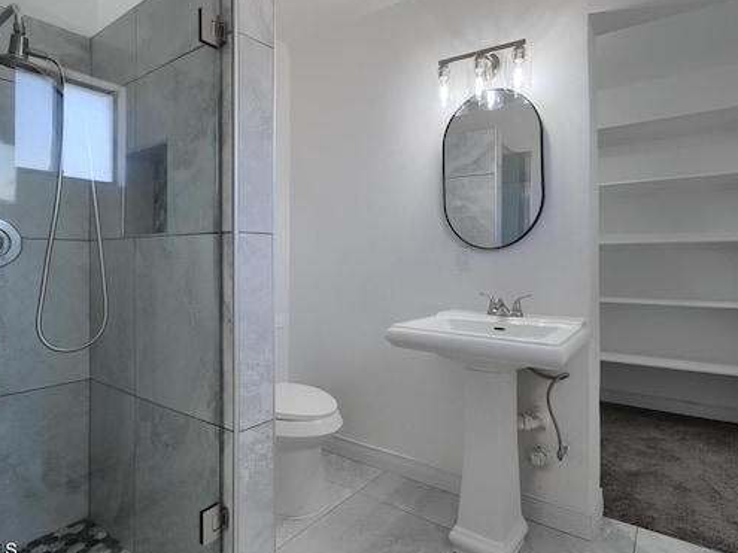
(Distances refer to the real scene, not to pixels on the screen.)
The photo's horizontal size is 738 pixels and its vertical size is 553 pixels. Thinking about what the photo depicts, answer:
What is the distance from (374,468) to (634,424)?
1.89 meters

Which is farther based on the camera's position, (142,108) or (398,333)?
(398,333)

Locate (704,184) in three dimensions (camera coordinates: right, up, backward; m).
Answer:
(2.26, 0.62, -2.75)

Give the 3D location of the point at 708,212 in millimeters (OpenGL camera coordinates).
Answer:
(2353, 445, -2841)

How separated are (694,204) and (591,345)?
1.95 m

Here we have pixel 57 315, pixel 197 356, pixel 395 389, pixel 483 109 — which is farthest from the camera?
pixel 395 389

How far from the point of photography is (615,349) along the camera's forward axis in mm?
3250

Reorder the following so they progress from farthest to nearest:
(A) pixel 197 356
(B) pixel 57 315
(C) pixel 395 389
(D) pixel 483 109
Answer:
(C) pixel 395 389, (D) pixel 483 109, (B) pixel 57 315, (A) pixel 197 356

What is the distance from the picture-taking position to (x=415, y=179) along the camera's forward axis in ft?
7.22

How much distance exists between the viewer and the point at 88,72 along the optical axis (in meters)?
1.45

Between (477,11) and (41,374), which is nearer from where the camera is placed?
(41,374)

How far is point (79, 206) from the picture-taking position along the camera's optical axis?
1.53 meters

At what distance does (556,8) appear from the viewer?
175 centimetres

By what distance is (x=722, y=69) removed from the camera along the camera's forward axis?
8.87 feet

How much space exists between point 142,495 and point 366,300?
4.31 feet

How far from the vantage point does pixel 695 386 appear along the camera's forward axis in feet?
9.85

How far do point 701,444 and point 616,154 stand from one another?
2.07 m

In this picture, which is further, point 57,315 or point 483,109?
point 483,109

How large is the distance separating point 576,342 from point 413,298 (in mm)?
899

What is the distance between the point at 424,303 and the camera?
219 centimetres

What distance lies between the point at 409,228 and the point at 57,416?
1648 mm

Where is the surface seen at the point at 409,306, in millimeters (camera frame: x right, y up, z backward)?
(215, -153, -2245)

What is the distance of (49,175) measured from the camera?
1.48 meters
